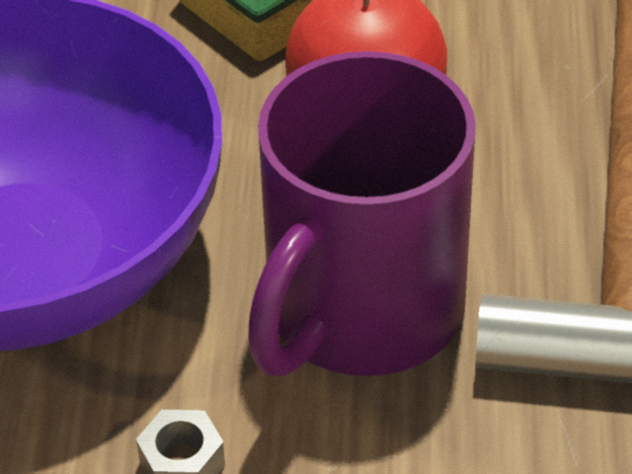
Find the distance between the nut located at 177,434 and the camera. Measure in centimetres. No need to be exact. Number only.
66
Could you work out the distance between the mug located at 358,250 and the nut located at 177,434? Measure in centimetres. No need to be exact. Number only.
9
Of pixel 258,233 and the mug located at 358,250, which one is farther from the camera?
pixel 258,233
